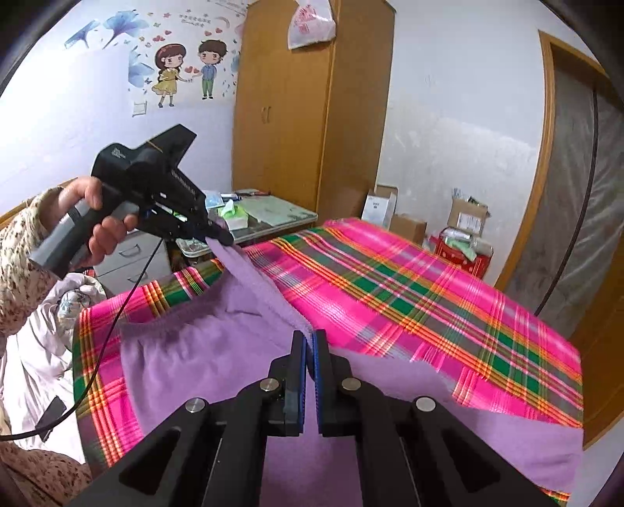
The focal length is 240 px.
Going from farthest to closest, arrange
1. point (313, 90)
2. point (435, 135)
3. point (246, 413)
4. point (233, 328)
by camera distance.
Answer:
point (435, 135) → point (313, 90) → point (233, 328) → point (246, 413)

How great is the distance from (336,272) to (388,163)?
121.6cm

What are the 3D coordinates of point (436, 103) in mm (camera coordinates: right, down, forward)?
(715, -957, 954)

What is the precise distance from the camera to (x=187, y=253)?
705mm

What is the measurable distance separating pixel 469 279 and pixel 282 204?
91.4cm

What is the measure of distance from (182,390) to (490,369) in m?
0.419

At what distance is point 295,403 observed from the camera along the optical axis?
0.236ft

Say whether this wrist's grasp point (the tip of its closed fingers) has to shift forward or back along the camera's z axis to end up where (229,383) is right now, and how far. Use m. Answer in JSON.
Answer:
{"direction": "forward", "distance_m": 0.102}

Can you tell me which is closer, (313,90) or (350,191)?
(313,90)

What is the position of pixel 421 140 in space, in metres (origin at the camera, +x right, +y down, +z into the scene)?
(0.651, -0.772, 1.127)

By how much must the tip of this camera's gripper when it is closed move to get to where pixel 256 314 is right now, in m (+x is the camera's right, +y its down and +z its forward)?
(-0.071, 0.018, 0.177)

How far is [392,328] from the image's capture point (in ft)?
1.103

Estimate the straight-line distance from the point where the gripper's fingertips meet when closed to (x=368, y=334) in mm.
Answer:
216

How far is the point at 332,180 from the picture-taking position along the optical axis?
113.3 cm

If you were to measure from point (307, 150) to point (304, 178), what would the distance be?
142 millimetres

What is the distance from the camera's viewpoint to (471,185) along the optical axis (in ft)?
3.353

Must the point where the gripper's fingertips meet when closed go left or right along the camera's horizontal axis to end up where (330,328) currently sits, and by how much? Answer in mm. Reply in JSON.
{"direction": "right", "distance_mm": 27}

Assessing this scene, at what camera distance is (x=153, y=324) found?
0.901 ft

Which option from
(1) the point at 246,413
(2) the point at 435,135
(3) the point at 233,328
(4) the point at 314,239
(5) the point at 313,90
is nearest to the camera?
(1) the point at 246,413

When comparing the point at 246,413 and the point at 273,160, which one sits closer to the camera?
the point at 246,413

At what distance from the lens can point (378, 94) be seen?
3.474 feet

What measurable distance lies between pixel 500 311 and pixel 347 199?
107.9 cm

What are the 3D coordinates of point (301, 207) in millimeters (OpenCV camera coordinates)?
(-42, -338, 1198)

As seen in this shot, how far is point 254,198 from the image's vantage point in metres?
1.208

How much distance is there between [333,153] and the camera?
1.047 meters

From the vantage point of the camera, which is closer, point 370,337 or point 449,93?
point 370,337

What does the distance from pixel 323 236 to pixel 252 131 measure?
3.583 feet
